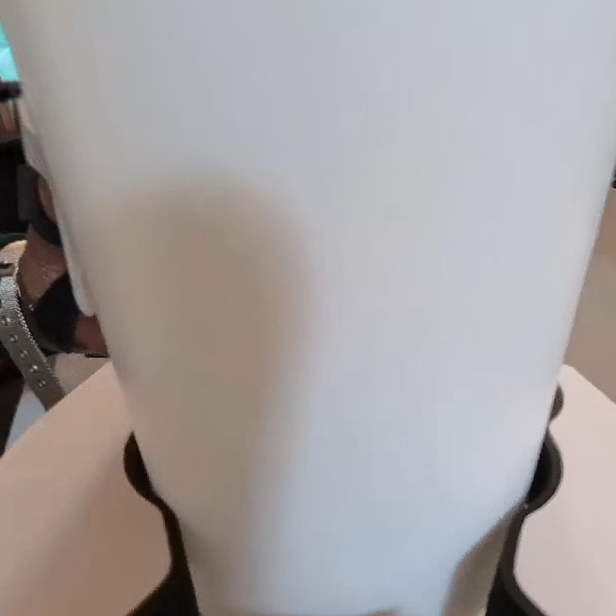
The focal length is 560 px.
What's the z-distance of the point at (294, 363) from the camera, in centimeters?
6.3
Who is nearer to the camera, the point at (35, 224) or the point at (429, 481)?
point at (429, 481)
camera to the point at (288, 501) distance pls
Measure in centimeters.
7.2
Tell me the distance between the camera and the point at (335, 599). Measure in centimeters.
8.1
